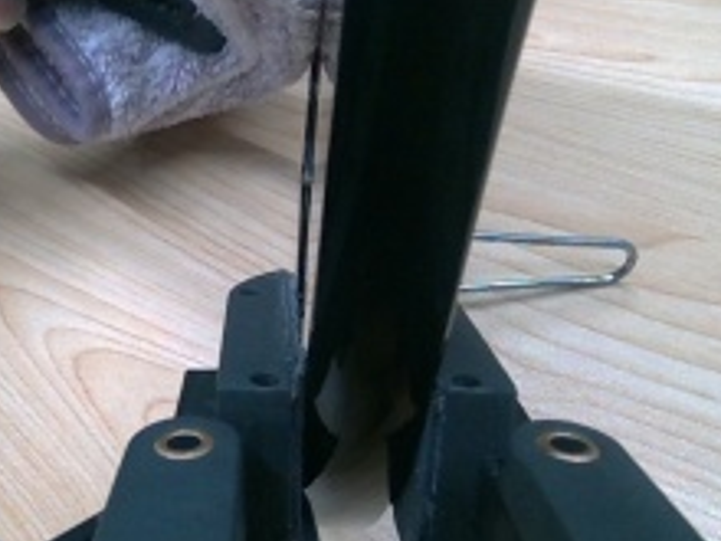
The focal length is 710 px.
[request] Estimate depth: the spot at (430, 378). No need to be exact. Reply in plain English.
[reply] From where the picture was taken, the spot at (430, 378) is about 3 in away.
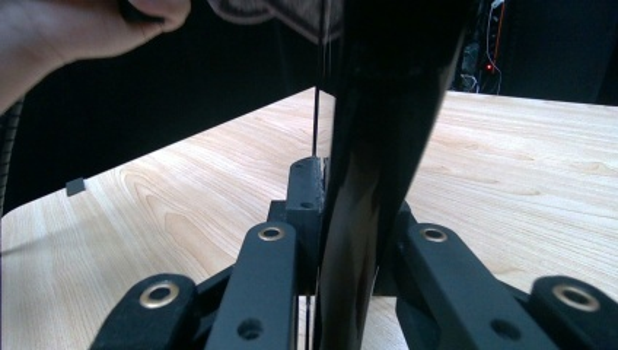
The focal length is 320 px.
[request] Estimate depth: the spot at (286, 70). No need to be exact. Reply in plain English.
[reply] From where the picture was taken, the spot at (286, 70) is about 55 in away.
